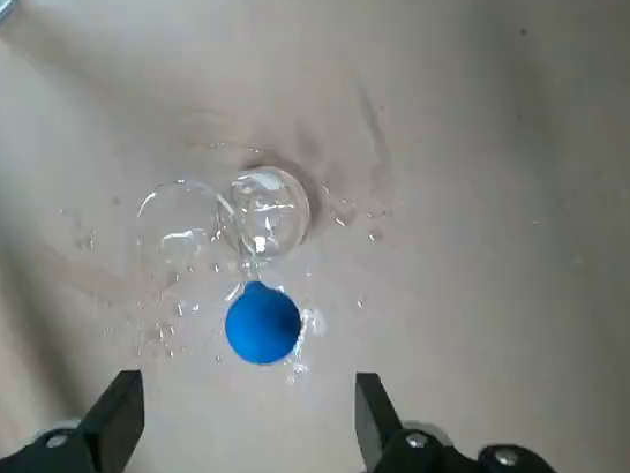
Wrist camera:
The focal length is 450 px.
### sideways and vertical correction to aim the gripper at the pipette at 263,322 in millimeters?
Right by 3 mm, then up by 11 mm

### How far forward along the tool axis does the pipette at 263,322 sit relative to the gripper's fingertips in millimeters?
33 mm

